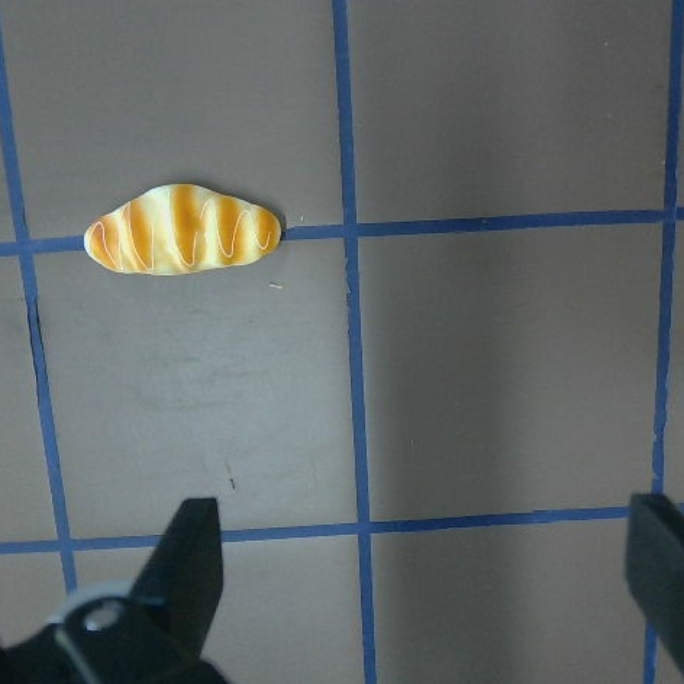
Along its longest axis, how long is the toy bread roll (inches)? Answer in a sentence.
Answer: The object referred to as the toy bread roll is roughly 5.2 in long.
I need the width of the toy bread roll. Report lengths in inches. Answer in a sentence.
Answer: From the image, the width of the toy bread roll is estimated at 2.4 in.
